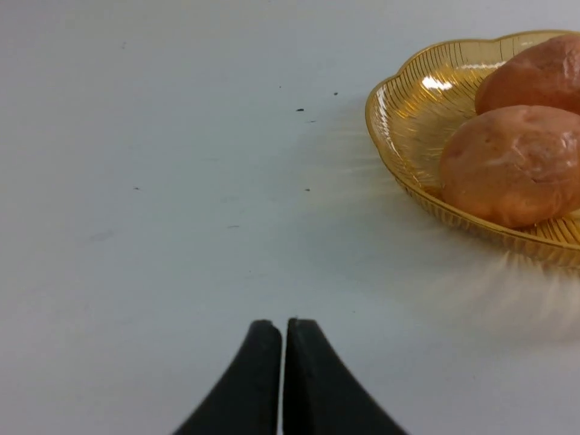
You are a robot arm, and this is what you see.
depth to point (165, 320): 27.9 cm
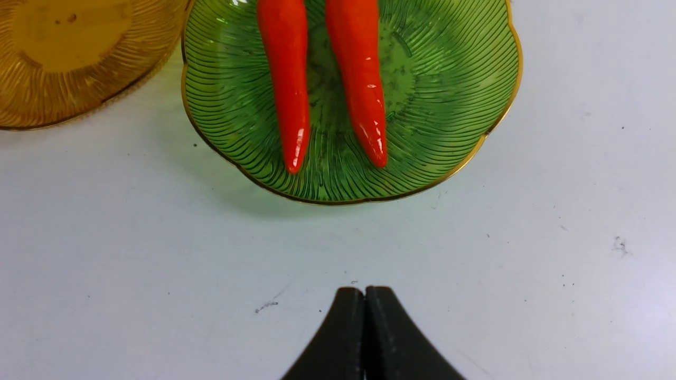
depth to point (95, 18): 41.3 cm
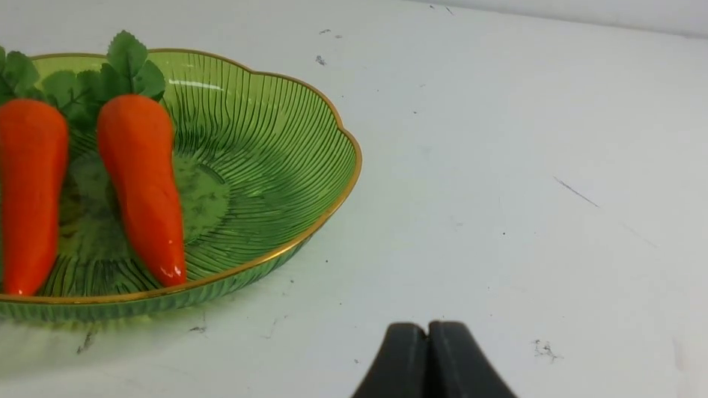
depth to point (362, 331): 32.7 cm
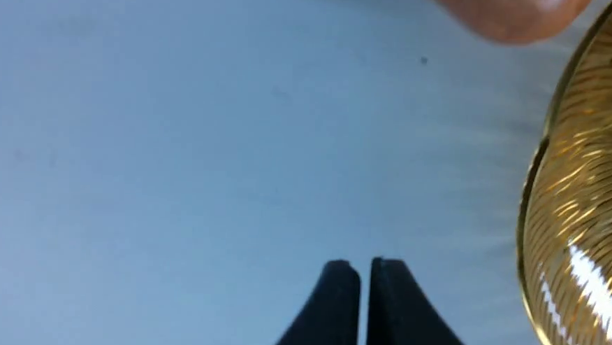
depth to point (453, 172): 26.1 cm
